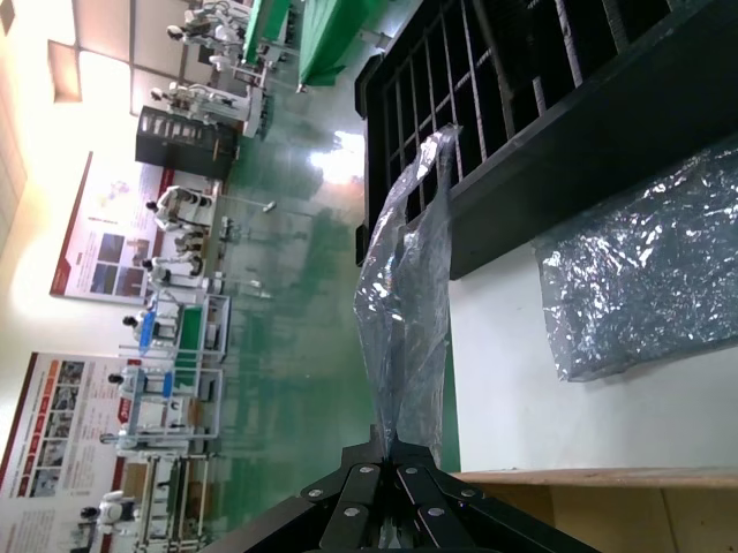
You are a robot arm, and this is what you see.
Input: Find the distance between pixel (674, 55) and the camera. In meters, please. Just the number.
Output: 0.29
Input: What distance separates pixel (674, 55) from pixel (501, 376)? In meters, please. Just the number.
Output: 0.39
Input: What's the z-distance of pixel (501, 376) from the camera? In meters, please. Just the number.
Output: 0.57
